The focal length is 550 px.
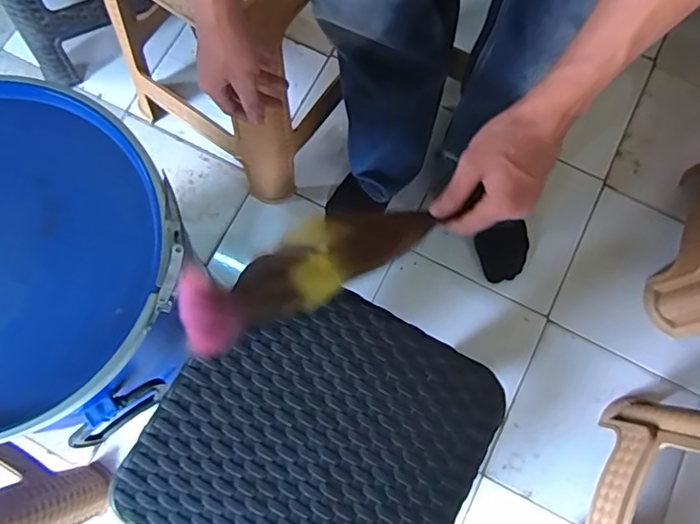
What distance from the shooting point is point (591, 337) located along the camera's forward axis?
1.017 m

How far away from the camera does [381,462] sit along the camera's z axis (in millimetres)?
496

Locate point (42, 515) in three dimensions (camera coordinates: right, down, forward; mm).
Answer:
(-408, 337, 711)

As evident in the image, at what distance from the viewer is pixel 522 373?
98.9 cm

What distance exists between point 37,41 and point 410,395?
3.007 feet

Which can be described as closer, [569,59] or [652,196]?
[569,59]

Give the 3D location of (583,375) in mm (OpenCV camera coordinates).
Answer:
(413, 202, 999)

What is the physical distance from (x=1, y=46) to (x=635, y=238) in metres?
1.292

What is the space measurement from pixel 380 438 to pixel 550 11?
1.457 ft

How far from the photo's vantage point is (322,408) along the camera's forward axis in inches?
19.88

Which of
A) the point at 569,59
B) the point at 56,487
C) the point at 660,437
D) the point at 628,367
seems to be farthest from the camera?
the point at 628,367

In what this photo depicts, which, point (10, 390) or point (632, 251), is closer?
point (10, 390)

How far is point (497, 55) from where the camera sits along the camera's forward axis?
682 millimetres

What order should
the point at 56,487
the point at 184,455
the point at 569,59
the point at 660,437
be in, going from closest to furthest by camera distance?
the point at 569,59
the point at 184,455
the point at 56,487
the point at 660,437

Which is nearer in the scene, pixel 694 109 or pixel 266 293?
pixel 266 293

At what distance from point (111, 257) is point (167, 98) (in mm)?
460

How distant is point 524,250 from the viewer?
102.3 centimetres

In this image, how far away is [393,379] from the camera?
0.513 meters

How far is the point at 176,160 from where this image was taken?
1.041 m

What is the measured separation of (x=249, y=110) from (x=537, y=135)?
304 mm

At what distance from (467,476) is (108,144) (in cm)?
48.6

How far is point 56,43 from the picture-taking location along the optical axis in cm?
97.4

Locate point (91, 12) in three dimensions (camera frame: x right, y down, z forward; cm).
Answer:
(-45.0, -43.4, 93.6)
